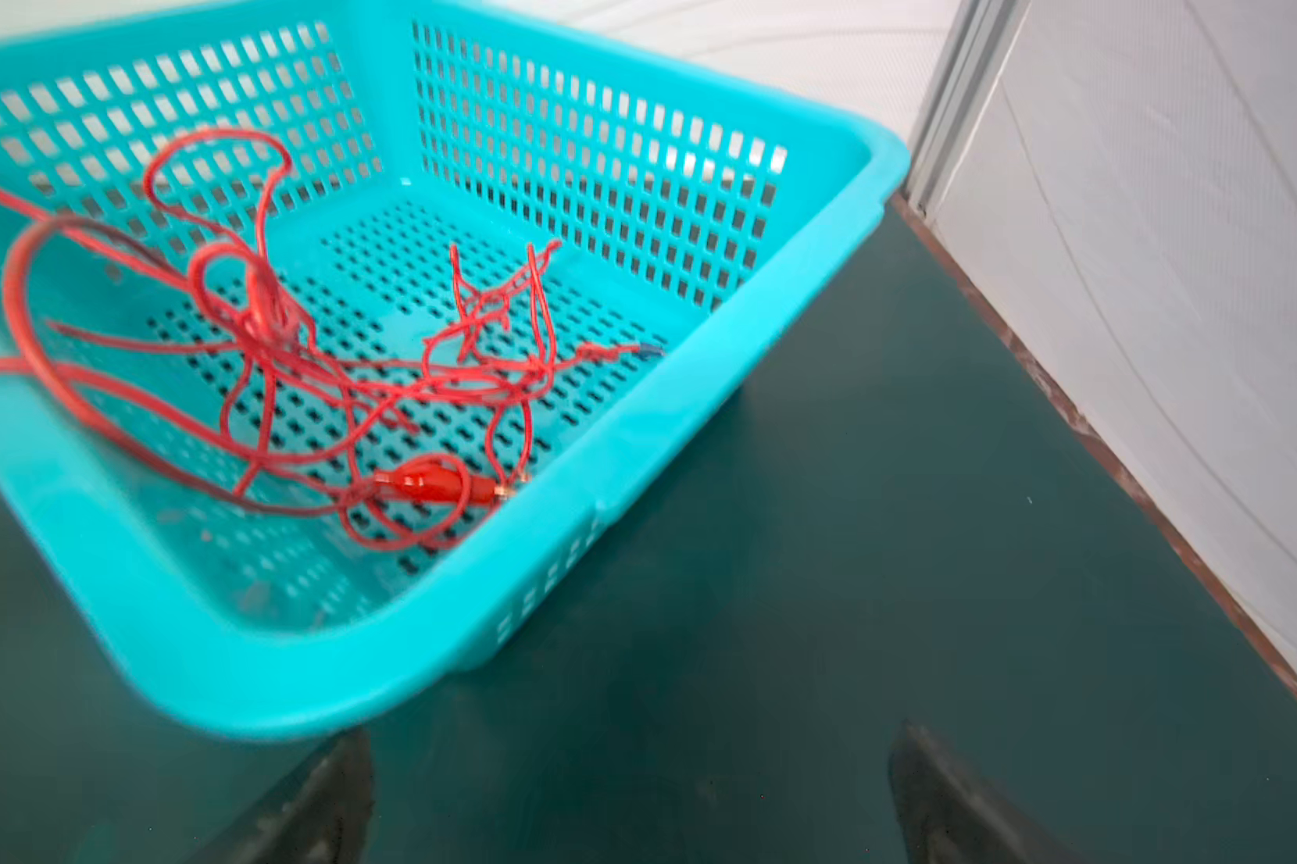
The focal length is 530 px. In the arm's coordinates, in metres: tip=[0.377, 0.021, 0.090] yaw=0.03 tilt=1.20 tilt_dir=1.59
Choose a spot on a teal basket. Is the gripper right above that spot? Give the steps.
Teal basket: pixel (469, 125)
Where the gripper would land: (615, 839)
Gap right in the picture ≈ -0.103 m
Gap up in the picture ≈ 0.339 m
Picture right, in the arm's axes = (cos(yaw), sin(yaw)) = (cos(0.03), sin(0.03)) = (1.000, 0.030)
Picture up, in the arm's axes = (-sin(yaw), cos(yaw)) = (-0.030, 1.000)
Move = gap right × picture right + gap up × picture up = -0.103 × (1.000, 0.030) + 0.339 × (-0.030, 1.000) = (-0.113, 0.336) m
New position = tip + move = (0.377, 0.021) + (-0.113, 0.336) = (0.264, 0.357) m
Distance to move = √((-0.113)² + 0.336²) = 0.354 m
Lined up (within 0.02 m)? 0.354 ≥ 0.02, so no
